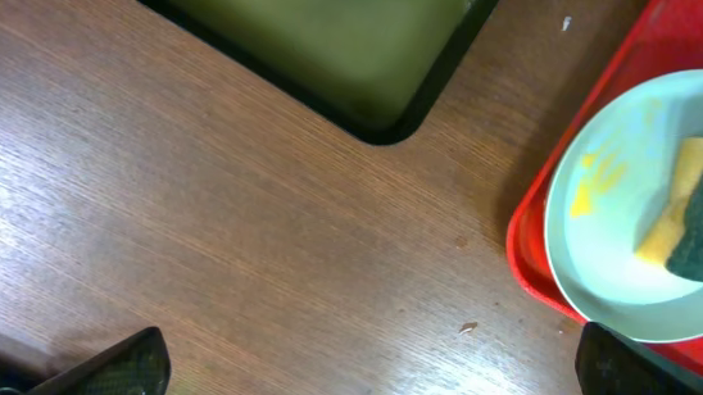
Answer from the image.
Would you say the tabletop at <221, 252> or the spot at pixel <488, 4> is farther from the camera?
Answer: I'd go with the tabletop at <221, 252>.
What is the distance between the spot at pixel <311, 275> and the tabletop at <221, 252>, measured point to point? No need to be exact.
Answer: Close to 64 mm.
Do you think the spot at pixel <221, 81> or the spot at pixel <607, 376> is closer to the camera?
Answer: That would be the spot at pixel <607, 376>.
Work out how far the spot at pixel <339, 62> is from the camera's viewpoint. No need to be exact.
Answer: About 265 mm from the camera.
distance from camera to the spot at pixel <639, 272>? No need to be exact.
Answer: Its depth is about 291 mm.
What's the distance from my viewpoint to the spot at pixel <391, 181>? No need to be exact.
Answer: Roughly 283 mm from the viewpoint.
How distant is the spot at pixel <221, 81> from the spot at pixel <488, 4>? No need to be exact.
Answer: 172 mm or so.
Tell me how far into the scene the spot at pixel <311, 275> sits, measured from the camera. No need to be exact.
Answer: About 296 mm from the camera.
